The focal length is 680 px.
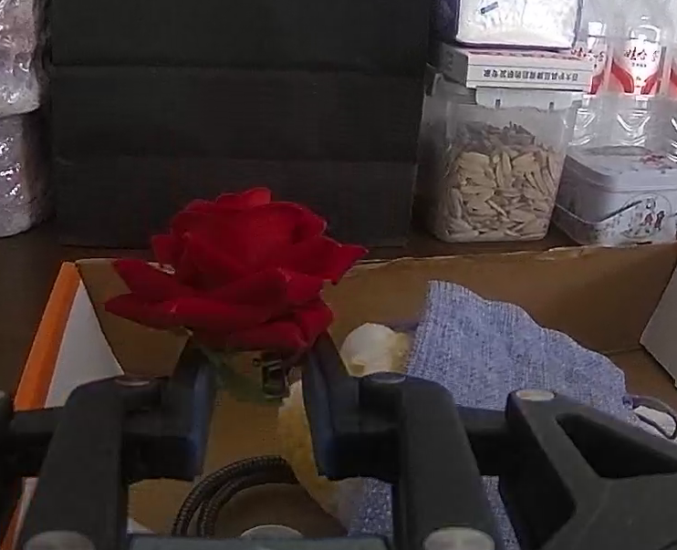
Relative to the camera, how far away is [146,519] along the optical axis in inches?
9.79

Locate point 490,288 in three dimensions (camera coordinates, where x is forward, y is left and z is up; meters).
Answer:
(0.333, -0.075, -0.008)

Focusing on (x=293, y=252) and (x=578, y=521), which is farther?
(x=293, y=252)

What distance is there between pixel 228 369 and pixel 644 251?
28.4 cm

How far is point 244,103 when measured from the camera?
17.31 inches

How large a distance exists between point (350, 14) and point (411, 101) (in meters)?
0.07

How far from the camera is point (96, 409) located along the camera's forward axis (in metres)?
0.09

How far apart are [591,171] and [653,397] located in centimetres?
22.0

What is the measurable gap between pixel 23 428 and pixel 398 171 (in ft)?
1.33

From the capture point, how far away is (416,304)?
1.075 feet

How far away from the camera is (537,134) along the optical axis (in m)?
0.48

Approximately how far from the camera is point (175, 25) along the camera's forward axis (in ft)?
1.35

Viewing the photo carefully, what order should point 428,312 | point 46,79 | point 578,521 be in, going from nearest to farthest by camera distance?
1. point 578,521
2. point 428,312
3. point 46,79

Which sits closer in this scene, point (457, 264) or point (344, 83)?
point (457, 264)

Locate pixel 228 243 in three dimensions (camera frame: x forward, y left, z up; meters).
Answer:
(0.141, 0.023, 0.007)

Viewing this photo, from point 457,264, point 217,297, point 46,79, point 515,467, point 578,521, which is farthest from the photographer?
point 46,79

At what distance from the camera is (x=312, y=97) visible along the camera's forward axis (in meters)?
0.44

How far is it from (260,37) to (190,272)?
12.81 inches

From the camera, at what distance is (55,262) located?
1.422ft

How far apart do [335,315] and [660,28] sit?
0.45 meters

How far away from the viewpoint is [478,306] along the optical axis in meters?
0.24

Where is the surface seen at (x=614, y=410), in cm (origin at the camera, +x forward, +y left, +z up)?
(21.8, -9.5, -4.8)

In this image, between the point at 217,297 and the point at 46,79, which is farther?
the point at 46,79
